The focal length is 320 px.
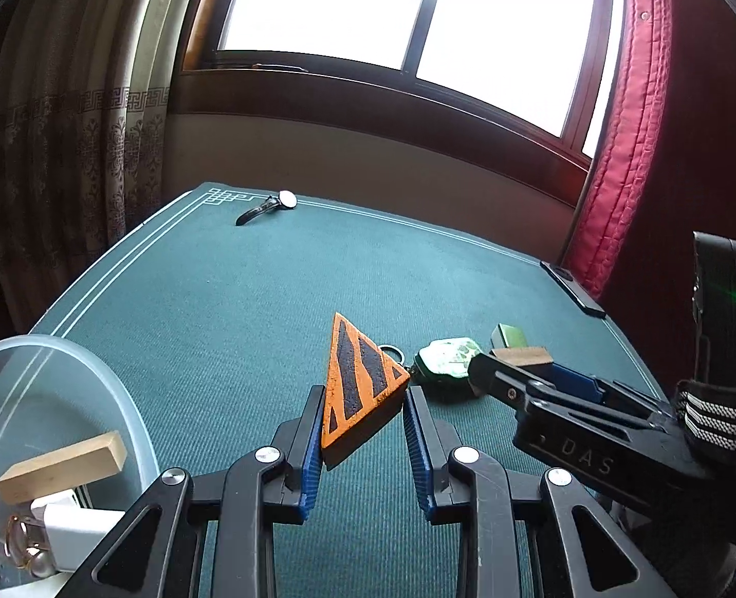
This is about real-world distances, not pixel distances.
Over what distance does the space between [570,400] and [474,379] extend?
0.06m

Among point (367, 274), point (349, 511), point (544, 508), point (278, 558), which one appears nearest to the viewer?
point (544, 508)

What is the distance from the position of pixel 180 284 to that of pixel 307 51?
68.9 cm

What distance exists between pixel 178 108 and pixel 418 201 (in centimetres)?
63.7

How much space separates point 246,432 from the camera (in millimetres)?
166

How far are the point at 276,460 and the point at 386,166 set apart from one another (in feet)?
2.25

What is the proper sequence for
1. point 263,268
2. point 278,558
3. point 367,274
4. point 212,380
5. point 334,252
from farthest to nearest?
point 334,252 > point 367,274 > point 263,268 > point 212,380 > point 278,558

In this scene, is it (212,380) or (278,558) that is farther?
(212,380)

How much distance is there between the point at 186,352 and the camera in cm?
20.0

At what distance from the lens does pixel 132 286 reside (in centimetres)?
23.7

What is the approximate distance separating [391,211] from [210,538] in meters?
0.70

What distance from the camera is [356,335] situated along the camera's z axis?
0.12 meters

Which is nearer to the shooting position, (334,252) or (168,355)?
(168,355)

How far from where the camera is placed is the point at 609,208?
1.678ft

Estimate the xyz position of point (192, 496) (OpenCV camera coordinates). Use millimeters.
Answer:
(-43, 48, 58)

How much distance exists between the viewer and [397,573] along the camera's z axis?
0.12 m

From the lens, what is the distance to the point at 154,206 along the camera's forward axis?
2.138 ft

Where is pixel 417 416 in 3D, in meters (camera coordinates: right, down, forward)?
(0.015, 0.037, 0.093)

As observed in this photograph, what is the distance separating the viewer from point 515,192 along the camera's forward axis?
68.5 centimetres

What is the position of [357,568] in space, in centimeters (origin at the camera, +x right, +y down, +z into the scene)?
(-0.4, 13.4, 11.5)

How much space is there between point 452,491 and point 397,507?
11.0 cm

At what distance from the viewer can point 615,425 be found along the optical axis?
84 millimetres
